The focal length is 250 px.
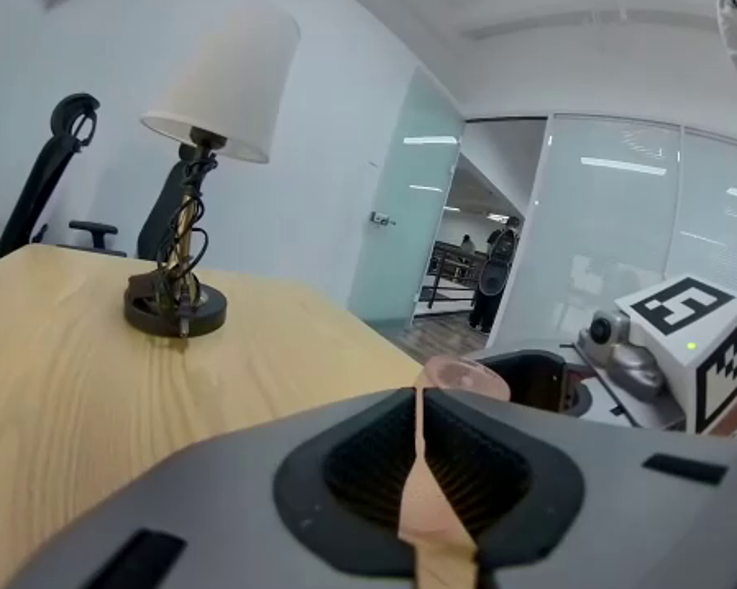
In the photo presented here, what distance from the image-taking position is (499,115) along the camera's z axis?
1.701 m

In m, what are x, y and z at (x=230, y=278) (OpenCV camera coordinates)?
(-0.272, -0.028, 0.472)

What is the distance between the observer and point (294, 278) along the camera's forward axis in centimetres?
163.9

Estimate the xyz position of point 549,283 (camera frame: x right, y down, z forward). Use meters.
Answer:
(1.309, -0.061, 1.515)

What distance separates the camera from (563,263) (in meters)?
1.428

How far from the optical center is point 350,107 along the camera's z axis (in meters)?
1.396

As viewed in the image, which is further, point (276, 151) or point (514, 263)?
point (514, 263)

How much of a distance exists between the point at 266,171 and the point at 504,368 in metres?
1.511

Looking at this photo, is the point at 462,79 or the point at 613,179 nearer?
the point at 613,179

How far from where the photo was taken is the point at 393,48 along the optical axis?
1.347 meters

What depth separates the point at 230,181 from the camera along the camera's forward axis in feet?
3.938

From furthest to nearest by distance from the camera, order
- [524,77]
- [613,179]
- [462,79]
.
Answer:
[462,79] > [524,77] > [613,179]

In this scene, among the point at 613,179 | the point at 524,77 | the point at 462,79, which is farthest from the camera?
the point at 462,79

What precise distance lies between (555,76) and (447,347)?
2.718 m

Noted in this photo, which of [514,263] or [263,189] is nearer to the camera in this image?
[263,189]

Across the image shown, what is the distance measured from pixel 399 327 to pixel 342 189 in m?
1.409

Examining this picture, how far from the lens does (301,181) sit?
4.680ft

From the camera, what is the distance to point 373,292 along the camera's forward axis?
2.093 meters

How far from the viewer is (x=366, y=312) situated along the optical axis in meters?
2.119

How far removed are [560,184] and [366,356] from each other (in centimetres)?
198.8

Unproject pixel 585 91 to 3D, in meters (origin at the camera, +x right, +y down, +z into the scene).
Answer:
(1.694, -1.645, 1.128)

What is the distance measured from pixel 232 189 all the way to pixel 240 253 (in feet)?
1.175

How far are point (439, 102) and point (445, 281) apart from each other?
2472 mm
